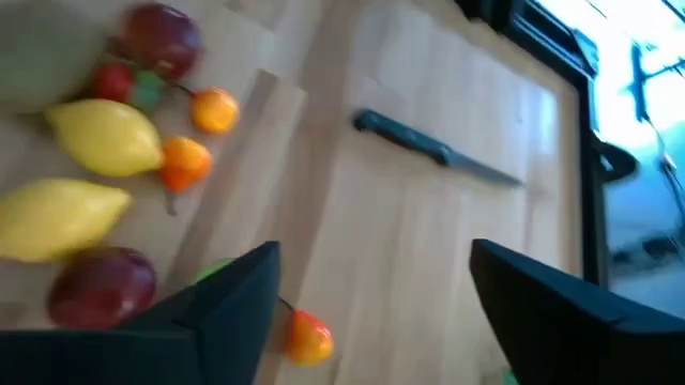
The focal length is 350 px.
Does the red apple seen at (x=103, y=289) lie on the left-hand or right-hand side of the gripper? Left
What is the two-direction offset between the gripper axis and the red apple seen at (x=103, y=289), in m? Left by 0.131 m and down by 0.047 m
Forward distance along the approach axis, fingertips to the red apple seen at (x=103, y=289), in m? About 0.044 m
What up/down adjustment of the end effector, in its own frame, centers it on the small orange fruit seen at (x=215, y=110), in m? Up by 0.026 m
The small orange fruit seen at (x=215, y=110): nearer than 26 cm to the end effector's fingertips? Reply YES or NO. YES
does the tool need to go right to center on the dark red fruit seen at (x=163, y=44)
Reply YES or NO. NO
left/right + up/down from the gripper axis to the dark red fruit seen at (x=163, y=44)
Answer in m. Left by 0.126 m and up by 0.067 m
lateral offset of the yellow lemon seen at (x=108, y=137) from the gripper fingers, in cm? Left by 14.3 cm
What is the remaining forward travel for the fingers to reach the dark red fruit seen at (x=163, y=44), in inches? About 5.3 in
